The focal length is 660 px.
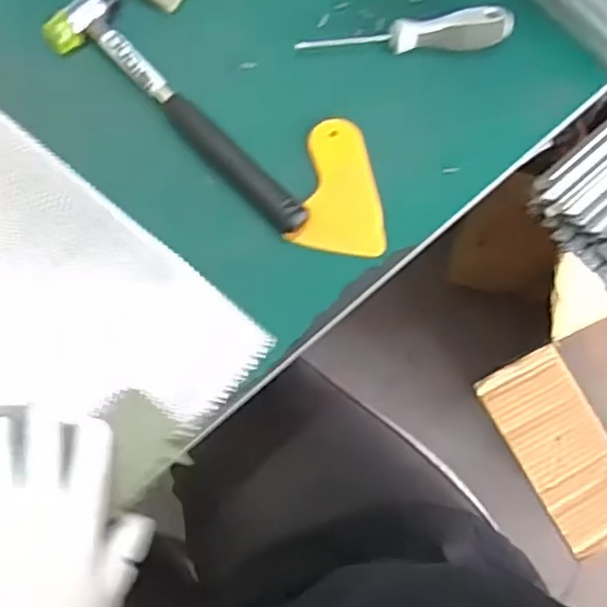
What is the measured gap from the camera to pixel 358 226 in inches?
19.15

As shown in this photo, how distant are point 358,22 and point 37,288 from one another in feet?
1.04

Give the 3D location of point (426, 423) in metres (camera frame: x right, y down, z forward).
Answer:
(0.224, 0.222, 1.230)

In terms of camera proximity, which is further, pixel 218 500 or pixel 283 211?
pixel 218 500

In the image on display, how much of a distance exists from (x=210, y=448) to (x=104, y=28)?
1.161 ft

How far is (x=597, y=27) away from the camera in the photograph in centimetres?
52.1

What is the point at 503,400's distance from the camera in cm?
81.8

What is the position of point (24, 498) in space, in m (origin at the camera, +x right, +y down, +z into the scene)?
(-0.168, 0.118, 0.382)

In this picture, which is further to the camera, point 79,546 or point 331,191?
point 331,191

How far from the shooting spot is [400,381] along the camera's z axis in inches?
48.94

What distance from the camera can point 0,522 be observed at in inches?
14.63

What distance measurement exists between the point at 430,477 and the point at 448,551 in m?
0.11

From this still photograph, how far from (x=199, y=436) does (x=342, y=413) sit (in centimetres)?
21.6

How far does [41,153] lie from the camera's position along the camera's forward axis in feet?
1.59

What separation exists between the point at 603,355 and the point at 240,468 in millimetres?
699

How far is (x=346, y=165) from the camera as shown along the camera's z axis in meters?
0.50

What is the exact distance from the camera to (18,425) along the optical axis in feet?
1.34

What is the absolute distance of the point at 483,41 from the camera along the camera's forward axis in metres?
0.52

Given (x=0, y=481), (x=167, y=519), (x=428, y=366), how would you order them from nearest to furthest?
(x=0, y=481), (x=167, y=519), (x=428, y=366)

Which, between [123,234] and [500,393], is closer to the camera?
[123,234]

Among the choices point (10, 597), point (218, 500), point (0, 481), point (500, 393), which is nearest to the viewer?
point (10, 597)

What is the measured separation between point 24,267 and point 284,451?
26.0 cm

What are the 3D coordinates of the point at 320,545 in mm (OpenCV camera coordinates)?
(14, 194, 524)
